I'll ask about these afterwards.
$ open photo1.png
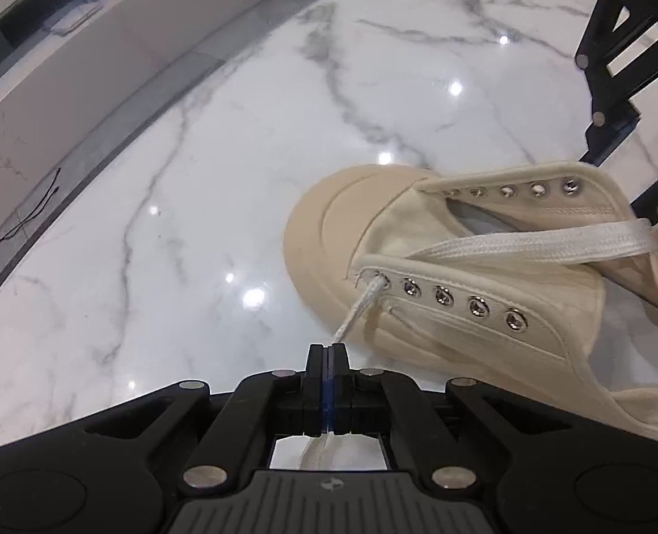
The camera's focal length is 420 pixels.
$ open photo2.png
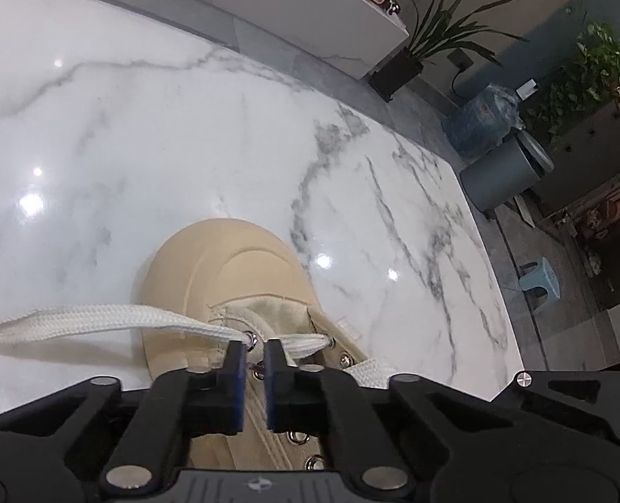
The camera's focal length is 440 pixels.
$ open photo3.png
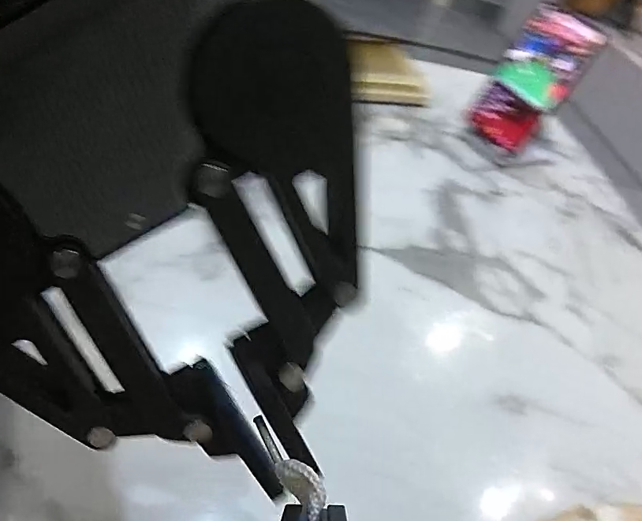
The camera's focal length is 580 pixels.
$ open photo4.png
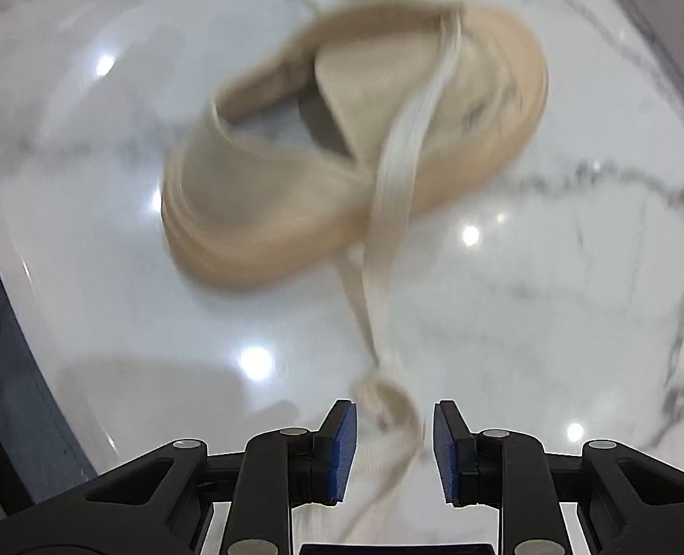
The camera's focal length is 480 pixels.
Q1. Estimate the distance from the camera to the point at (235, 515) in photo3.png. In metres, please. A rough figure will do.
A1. About 0.26 meters from the camera.

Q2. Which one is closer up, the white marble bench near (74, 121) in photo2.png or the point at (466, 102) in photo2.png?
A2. The white marble bench near (74, 121) in photo2.png, by the look of it.

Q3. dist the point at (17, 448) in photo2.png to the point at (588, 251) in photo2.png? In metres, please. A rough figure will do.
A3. Straight line: 4.91 meters.

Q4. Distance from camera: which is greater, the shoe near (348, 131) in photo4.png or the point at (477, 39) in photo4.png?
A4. The point at (477, 39) in photo4.png, it's more distant.

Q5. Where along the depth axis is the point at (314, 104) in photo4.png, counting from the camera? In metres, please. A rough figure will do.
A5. The camera is 0.23 meters from the point at (314, 104) in photo4.png.

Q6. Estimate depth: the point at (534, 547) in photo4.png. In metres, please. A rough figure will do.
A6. That's 0.05 meters.

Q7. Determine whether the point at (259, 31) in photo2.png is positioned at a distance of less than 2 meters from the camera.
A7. Yes.

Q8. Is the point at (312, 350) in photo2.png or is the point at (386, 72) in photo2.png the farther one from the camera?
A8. Looks like the point at (386, 72) in photo2.png.

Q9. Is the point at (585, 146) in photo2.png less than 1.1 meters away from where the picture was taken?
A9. No.

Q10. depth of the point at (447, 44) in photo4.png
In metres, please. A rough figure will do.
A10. About 0.23 meters.

